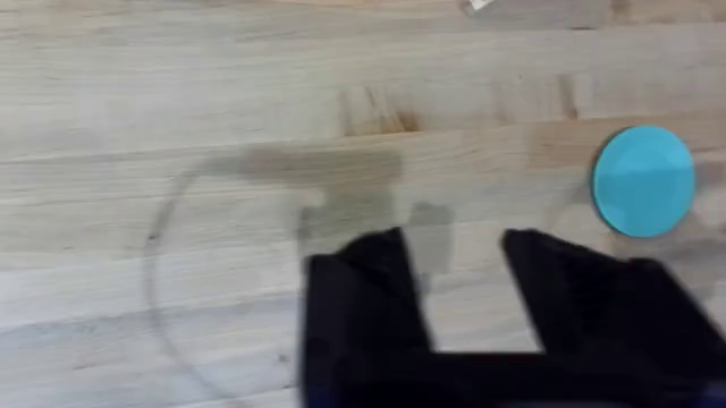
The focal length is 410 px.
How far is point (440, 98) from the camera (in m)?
0.397
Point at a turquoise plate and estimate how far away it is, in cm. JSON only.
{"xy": [643, 173], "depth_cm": 42.5}
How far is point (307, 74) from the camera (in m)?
0.379
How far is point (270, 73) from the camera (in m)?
0.375
